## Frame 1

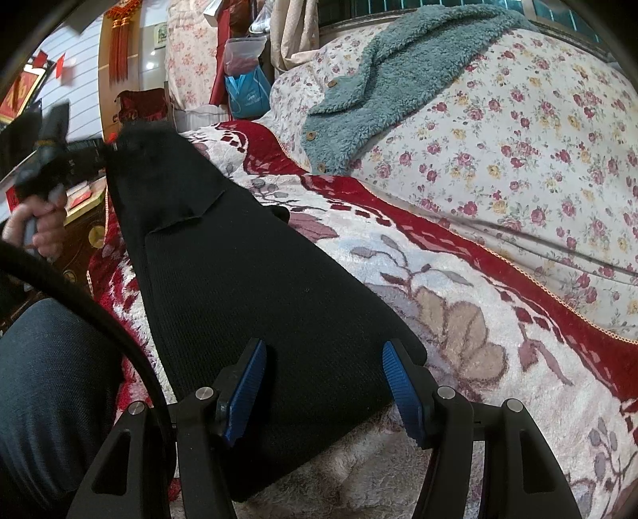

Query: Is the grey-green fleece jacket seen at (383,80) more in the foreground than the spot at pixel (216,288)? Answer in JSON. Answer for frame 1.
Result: {"value": false}
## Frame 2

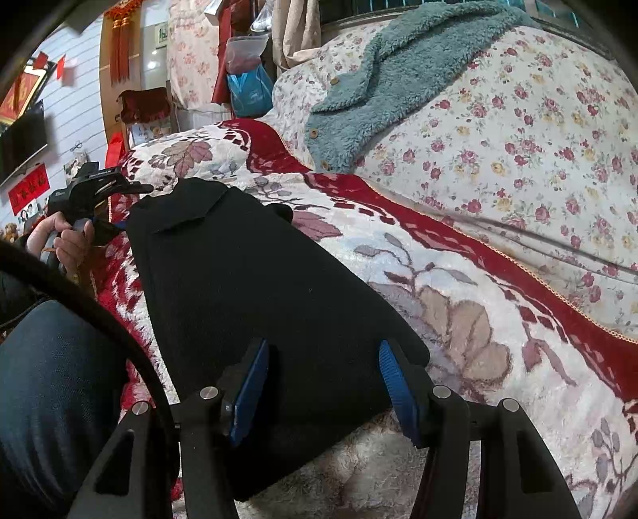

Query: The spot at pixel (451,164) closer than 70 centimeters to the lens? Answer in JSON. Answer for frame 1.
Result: {"value": true}
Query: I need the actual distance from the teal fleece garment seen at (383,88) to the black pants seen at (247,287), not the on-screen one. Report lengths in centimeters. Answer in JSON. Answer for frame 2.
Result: {"value_cm": 54.6}
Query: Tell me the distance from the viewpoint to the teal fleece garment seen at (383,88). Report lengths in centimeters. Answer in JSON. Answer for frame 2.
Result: {"value_cm": 41.2}
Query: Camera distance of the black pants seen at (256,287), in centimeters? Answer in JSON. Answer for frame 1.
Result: {"value_cm": 14.7}
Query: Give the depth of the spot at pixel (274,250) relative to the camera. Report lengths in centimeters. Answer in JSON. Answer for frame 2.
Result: {"value_cm": 17.4}
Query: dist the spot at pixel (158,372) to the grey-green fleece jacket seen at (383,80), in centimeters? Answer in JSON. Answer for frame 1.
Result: {"value_cm": 64.8}
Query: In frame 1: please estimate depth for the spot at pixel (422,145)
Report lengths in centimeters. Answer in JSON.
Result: {"value_cm": 37.8}
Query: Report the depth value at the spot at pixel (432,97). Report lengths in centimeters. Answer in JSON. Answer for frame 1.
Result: {"value_cm": 35.7}
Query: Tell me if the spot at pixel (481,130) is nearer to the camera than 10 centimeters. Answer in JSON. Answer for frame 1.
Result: {"value": false}
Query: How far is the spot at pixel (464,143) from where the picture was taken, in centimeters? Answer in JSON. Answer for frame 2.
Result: {"value_cm": 32.3}
